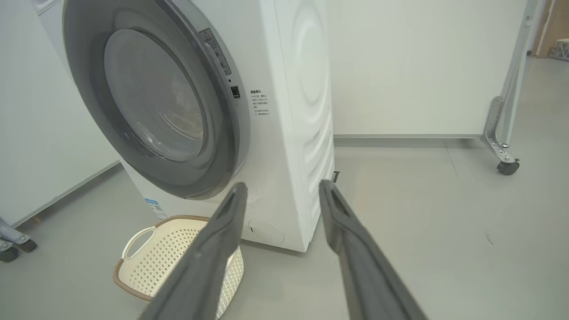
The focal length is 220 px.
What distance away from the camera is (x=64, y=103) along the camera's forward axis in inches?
42.69

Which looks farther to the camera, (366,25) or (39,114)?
(39,114)

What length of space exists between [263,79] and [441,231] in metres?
0.635

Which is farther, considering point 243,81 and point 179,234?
point 179,234

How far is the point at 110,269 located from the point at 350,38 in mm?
1162

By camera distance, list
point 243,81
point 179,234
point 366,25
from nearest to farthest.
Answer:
point 243,81
point 179,234
point 366,25

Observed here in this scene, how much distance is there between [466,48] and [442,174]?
1.485 feet

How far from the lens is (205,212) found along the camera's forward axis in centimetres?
65.7

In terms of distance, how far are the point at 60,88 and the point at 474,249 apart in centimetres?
179.4

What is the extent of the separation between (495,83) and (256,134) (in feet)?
3.022

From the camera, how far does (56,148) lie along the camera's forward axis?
1068 mm

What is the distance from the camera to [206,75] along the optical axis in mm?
341

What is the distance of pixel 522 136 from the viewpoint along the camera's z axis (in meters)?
0.935

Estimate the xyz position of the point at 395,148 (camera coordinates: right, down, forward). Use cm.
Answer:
(51.5, -5.8, 102.6)

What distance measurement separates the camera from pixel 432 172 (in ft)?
2.745

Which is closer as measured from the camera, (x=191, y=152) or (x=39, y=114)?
(x=191, y=152)

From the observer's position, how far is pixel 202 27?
1.121ft

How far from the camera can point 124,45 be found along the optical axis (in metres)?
0.462

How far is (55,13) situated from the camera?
1.531ft

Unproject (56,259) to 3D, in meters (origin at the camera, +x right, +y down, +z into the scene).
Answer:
(-0.838, 0.363, 0.774)

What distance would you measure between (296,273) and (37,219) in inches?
51.88

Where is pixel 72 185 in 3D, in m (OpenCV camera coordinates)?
(-1.128, 0.130, 1.140)

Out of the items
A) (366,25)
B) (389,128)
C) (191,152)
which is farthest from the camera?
(389,128)
